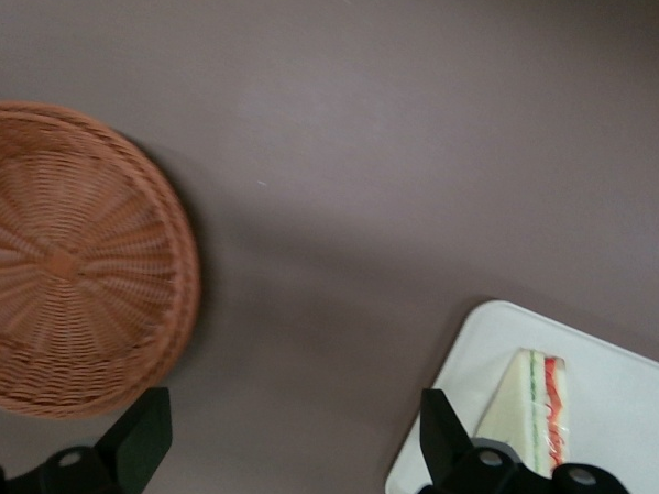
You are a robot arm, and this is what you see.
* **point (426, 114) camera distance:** 408 mm
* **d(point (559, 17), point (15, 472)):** 738 mm
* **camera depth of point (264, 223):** 427 mm
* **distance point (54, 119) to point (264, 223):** 199 mm
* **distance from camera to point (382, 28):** 396 mm
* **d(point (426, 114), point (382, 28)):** 88 mm
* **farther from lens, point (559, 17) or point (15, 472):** point (15, 472)
